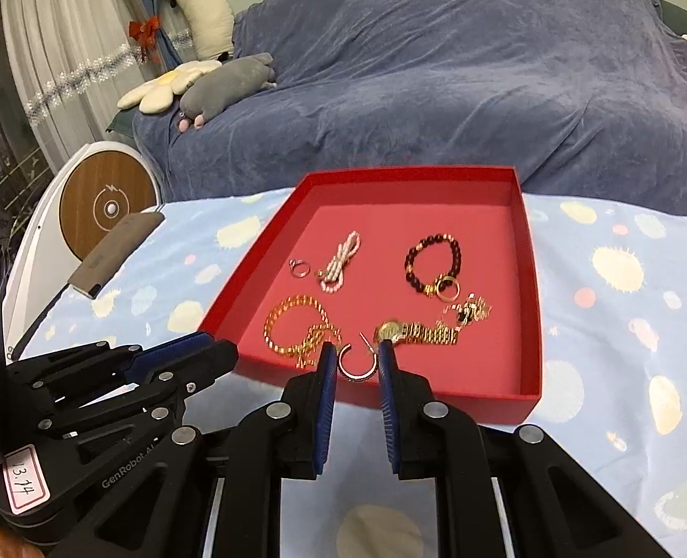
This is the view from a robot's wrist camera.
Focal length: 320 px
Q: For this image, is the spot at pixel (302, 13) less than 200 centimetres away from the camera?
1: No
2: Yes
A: 2
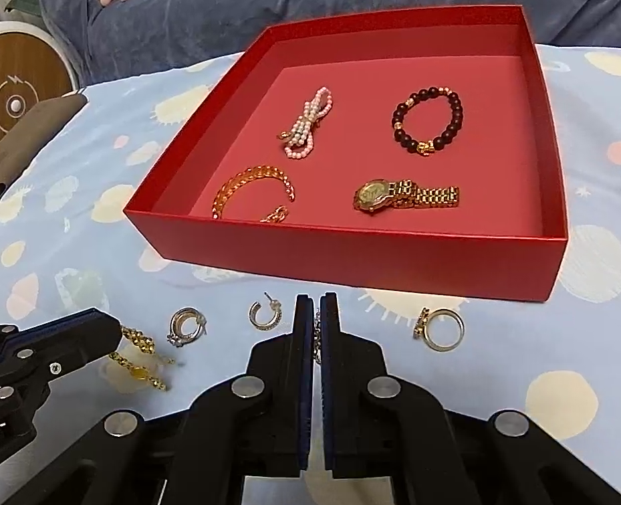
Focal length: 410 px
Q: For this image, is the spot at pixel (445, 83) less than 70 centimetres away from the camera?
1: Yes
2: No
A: 1
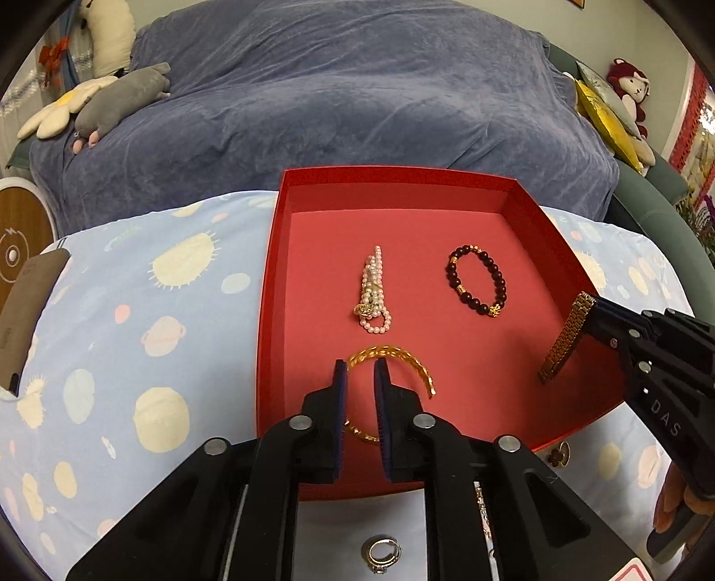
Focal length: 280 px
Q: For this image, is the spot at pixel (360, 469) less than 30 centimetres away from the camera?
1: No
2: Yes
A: 2
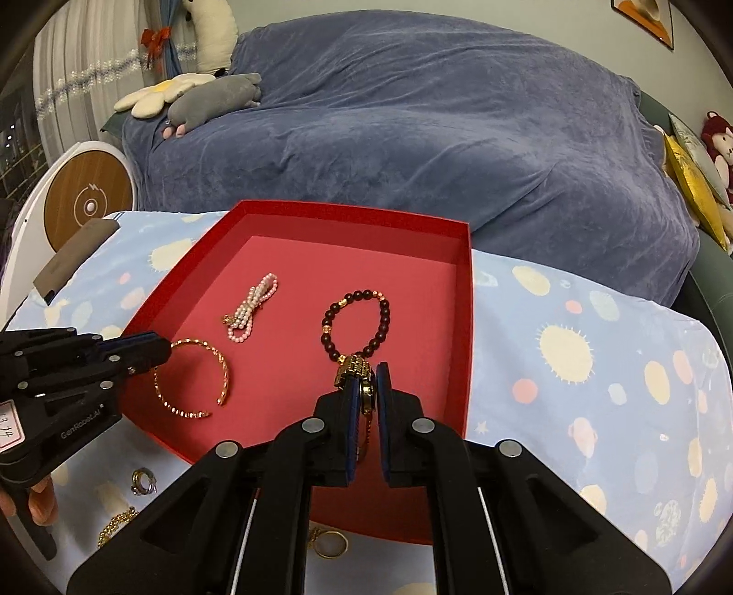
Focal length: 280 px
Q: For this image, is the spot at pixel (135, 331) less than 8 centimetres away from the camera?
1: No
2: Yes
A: 1
